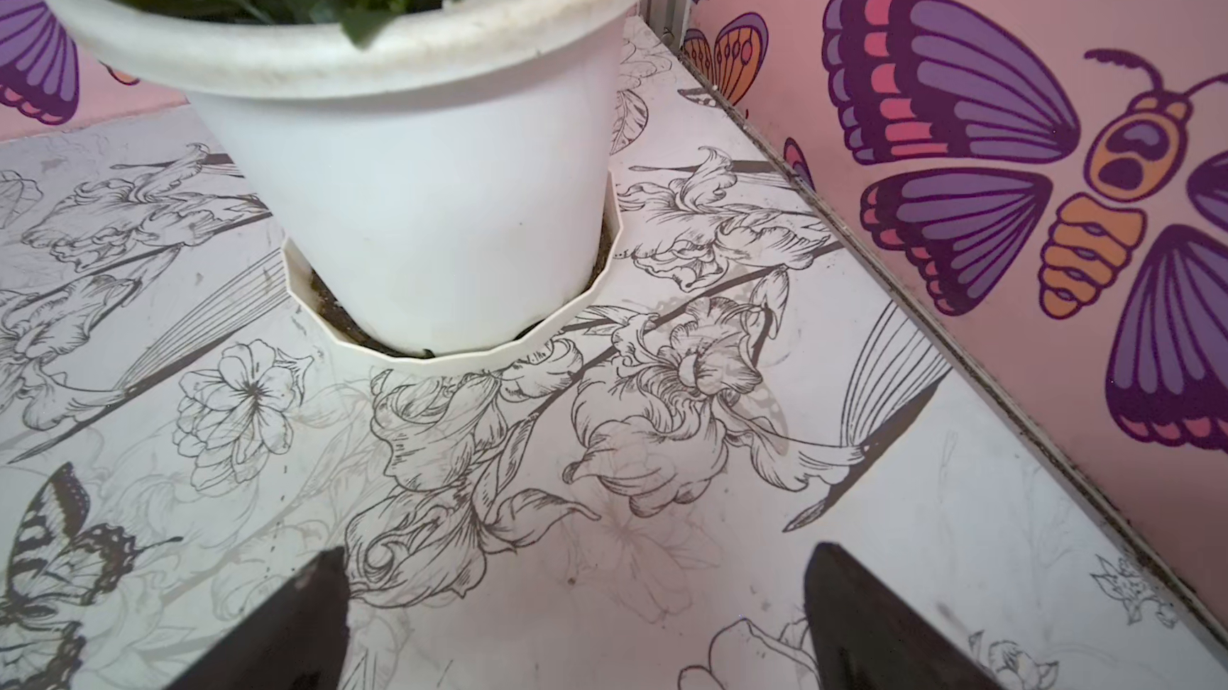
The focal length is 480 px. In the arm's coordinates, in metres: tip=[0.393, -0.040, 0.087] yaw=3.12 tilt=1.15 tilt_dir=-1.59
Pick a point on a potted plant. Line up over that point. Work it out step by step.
Potted plant: pixel (384, 34)
Where the gripper would land: (581, 635)
Error right in the picture ~ -0.038 m
Error up in the picture ~ 0.072 m
Picture right, in the arm's axes = (cos(yaw), sin(yaw)) = (cos(3.12), sin(3.12)) = (-1.000, 0.022)
Picture up, in the arm's axes = (-sin(yaw), cos(yaw)) = (-0.022, -1.000)
Move = error right * picture right + error up * picture up = -0.038 * (-1.000, 0.022) + 0.072 * (-0.022, -1.000) = (0.036, -0.073) m
Goal = tip + move = (0.393, -0.040) + (0.036, -0.073) = (0.429, -0.113) m
Length of the move = sqrt(0.036**2 + (-0.073)**2) = 0.081 m
Already lined up (within 0.02 m)? 0.081 >= 0.02, so no
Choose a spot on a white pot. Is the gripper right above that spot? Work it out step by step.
White pot: pixel (421, 152)
Where the gripper would land: (581, 635)
Error right in the picture ~ -0.041 m
Error up in the picture ~ 0.083 m
Picture right, in the arm's axes = (cos(yaw), sin(yaw)) = (cos(3.12), sin(3.12)) = (-1.000, 0.022)
Picture up, in the arm's axes = (-sin(yaw), cos(yaw)) = (-0.022, -1.000)
Move = error right * picture right + error up * picture up = -0.041 * (-1.000, 0.022) + 0.083 * (-0.022, -1.000) = (0.039, -0.084) m
Goal = tip + move = (0.393, -0.040) + (0.039, -0.084) = (0.432, -0.124) m
Length of the move = sqrt(0.039**2 + (-0.084)**2) = 0.093 m
Lined up (within 0.02 m)? 0.093 >= 0.02, so no
